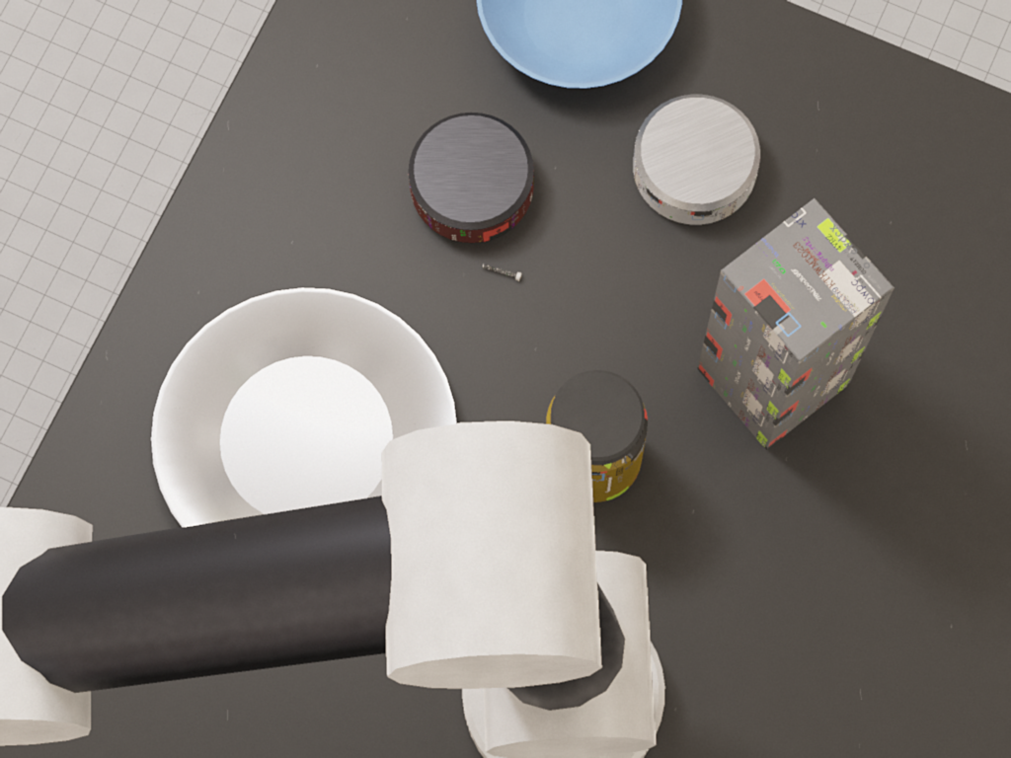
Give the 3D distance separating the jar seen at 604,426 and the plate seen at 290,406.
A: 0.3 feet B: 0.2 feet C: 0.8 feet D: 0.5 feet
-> C
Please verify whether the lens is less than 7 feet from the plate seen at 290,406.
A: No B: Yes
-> B
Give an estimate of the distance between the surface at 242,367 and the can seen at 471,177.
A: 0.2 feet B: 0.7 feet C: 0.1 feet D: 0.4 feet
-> B
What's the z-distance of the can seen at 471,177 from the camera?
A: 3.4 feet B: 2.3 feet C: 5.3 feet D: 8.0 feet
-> C
